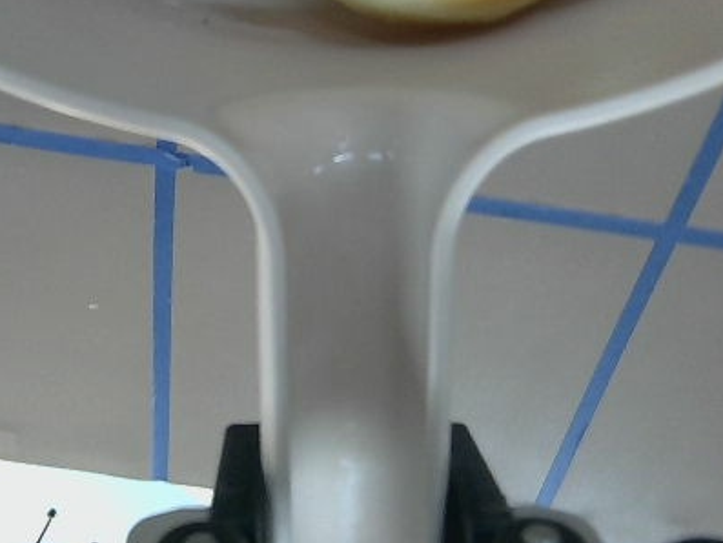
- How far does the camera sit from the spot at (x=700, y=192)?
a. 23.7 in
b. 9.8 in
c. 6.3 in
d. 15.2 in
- d. 15.2 in
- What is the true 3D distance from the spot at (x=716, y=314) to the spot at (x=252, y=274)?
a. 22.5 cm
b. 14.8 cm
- a. 22.5 cm
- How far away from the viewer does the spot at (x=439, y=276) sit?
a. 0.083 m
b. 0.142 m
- b. 0.142 m
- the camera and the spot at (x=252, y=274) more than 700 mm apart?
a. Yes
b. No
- b. No
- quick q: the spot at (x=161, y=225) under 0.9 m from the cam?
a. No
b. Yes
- b. Yes
